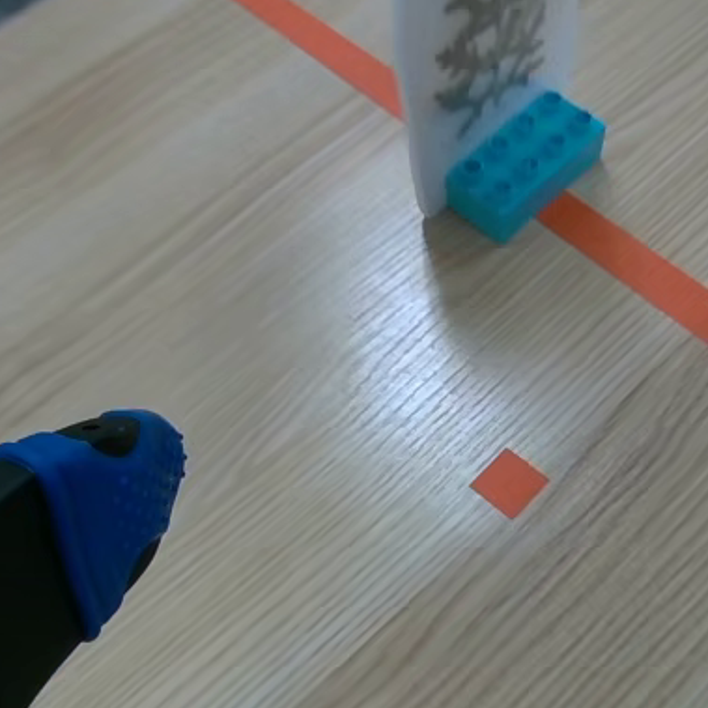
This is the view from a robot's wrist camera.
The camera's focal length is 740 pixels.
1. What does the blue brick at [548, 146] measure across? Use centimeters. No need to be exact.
3 centimeters.
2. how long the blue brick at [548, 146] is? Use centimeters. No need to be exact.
6 centimeters.
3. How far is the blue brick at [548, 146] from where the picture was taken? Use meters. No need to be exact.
0.29 meters.
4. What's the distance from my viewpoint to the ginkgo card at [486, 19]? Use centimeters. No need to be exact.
24 centimeters.
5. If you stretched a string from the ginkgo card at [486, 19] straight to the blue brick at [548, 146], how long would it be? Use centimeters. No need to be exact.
6 centimeters.
